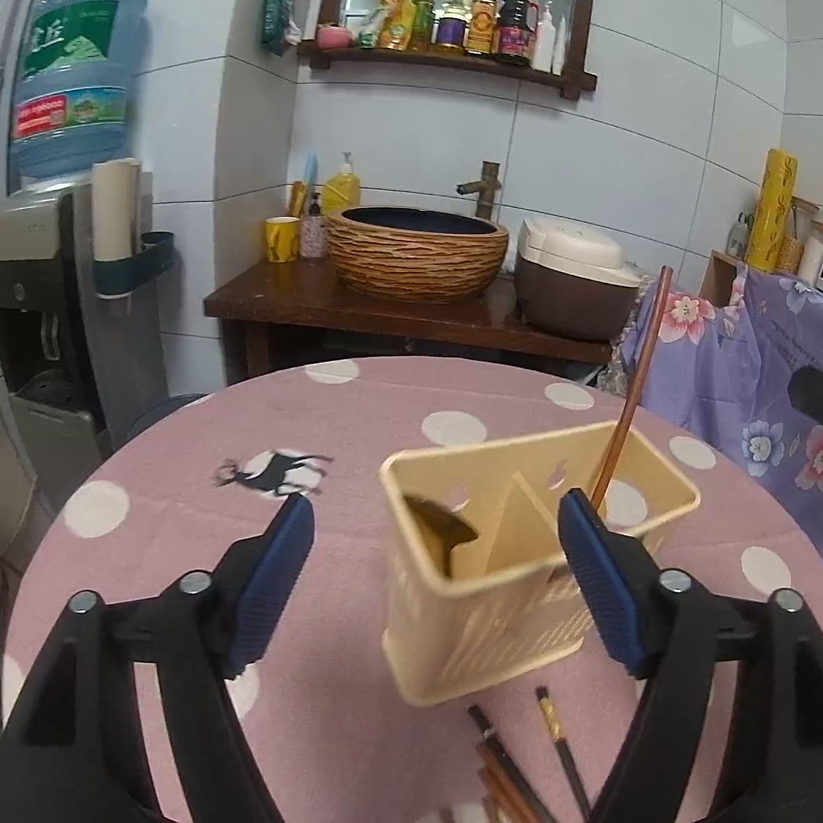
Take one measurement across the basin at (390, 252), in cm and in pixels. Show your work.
Actual size ≈ 33.5 cm
Edges: (329, 245), (500, 264)
Size in the image = sqrt((500 - 329)^2 + (264 - 245)^2) = 172 px
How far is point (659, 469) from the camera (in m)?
0.202
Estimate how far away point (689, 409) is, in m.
0.729
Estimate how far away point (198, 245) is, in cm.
73.9
